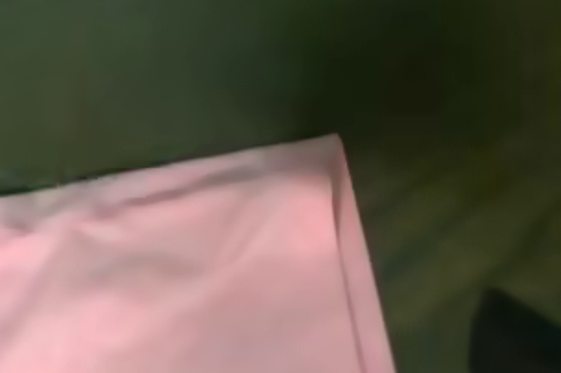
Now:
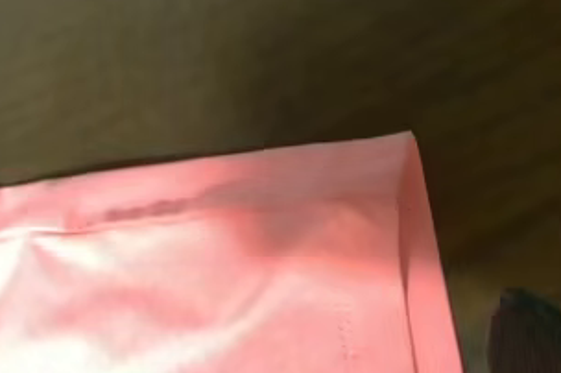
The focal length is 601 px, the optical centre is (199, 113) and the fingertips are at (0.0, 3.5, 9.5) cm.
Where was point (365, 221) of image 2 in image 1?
[309, 194]
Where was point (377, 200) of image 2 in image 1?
[317, 180]
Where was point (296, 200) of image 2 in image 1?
[262, 184]
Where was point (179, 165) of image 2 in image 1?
[177, 165]
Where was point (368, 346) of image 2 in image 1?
[315, 276]
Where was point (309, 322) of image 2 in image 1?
[275, 264]
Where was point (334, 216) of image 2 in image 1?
[289, 193]
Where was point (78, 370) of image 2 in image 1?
[109, 315]
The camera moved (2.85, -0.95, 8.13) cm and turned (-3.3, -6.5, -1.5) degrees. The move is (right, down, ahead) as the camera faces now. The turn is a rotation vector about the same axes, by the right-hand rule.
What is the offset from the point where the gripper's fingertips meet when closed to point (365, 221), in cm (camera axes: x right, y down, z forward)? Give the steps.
Same point in image 1: (309, 194)
Lens distortion: small
Corrected for the turn = (309, 194) rotated by (3.3, 6.5, 1.5) degrees = (379, 165)
Shift in y = 165 - 221 = -56 px
Pixels from centre = 165 - 113 = 52 px
Depth = (focal length × move down - pixels from centre × move ahead) / shift = (601 × (-0.95) - 52 × 8.13) / (-56) = (-570.95 - 422.76) / (-56) = -993.71 / (-56) = 17.7 cm
Right of the camera = (x - centre x) × depth / focal length = (365 - 199) × 17.7 / 601 = 4.9 cm
Down from the camera = (y - centre y) × depth / focal length = (221 - 113) × 17.7 / 601 = 3.2 cm
Offset = (right, down, depth) - fingertips = (4.9, 3.2, 17.7) - (0.0, 3.5, 9.5) = (4.9, -0.3, 8.2) cm
Would the fingertips close on that exact spot? no
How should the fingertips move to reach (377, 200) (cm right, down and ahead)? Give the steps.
Same point in image 1: (317, 180)
Lens distortion: small
Corrected for the turn = (317, 180) rotated by (3.3, 6.5, 1.5) degrees = (388, 151)
Shift in y = 151 - 200 = -49 px
Pixels from centre = 151 - 113 = 38 px
Depth = (focal length × move down - pixels from centre × move ahead) / shift = (601 × (-0.95) - 38 × 8.13) / (-49) = (-570.95 - 308.94) / (-49) = -879.89 / (-49) = 18.0 cm
Right of the camera = (x - centre x) × depth / focal length = (377 - 199) × 18.0 / 601 = 5.3 cm
Down from the camera = (y - centre y) × depth / focal length = (200 - 113) × 18.0 / 601 = 2.6 cm
Offset = (right, down, depth) - fingertips = (5.3, 2.6, 18.0) - (0.0, 3.5, 9.5) = (5.3, -0.9, 8.5) cm
Would the fingertips close on that exact spot? no
